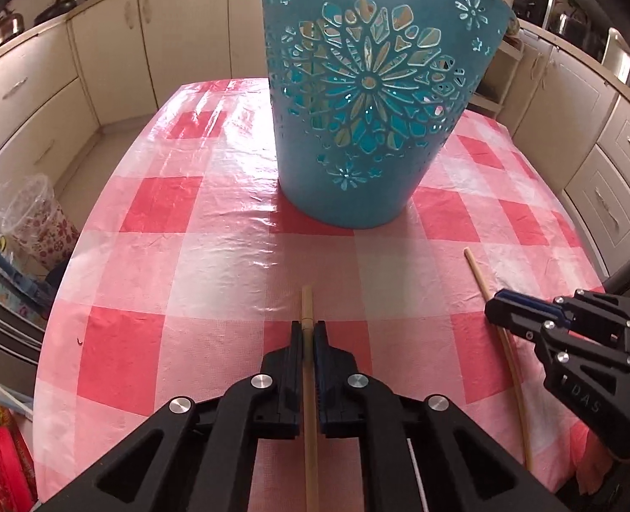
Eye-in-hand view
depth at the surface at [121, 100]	81.2 cm.
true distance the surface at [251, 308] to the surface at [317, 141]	9.2 cm.
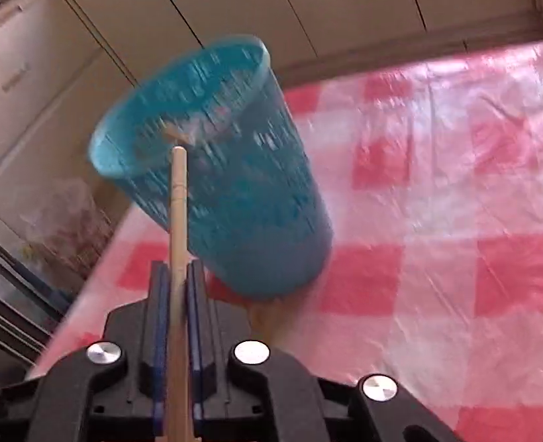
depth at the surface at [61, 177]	121.5 cm.
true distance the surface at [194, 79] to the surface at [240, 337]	24.5 cm.
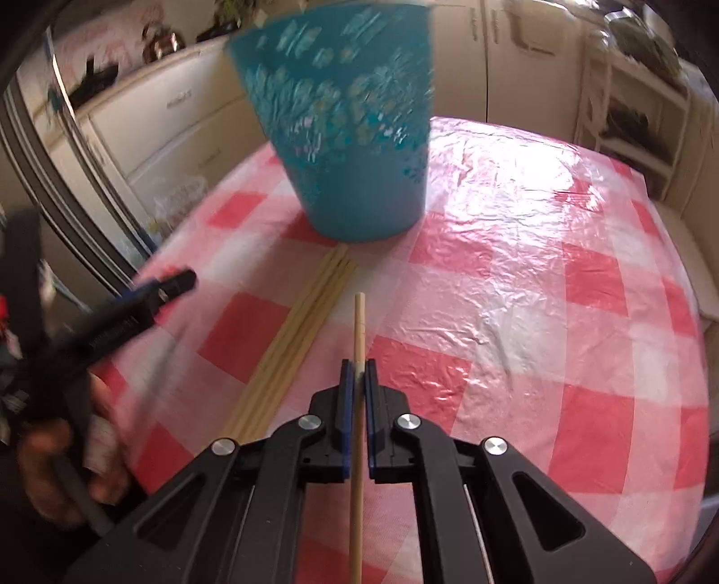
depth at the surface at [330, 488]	10.8 cm.
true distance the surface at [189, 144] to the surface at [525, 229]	126.5 cm.
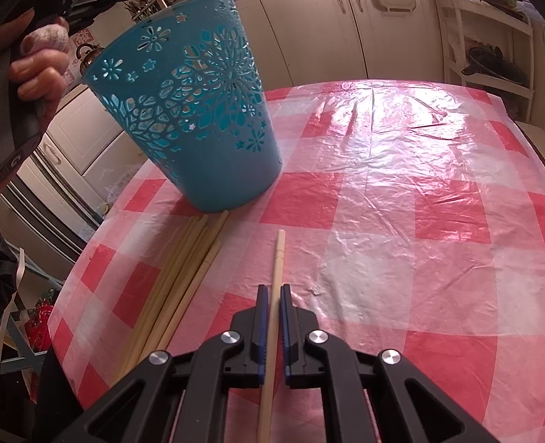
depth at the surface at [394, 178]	15.5 cm.
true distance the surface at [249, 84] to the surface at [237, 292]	14.0 cm.
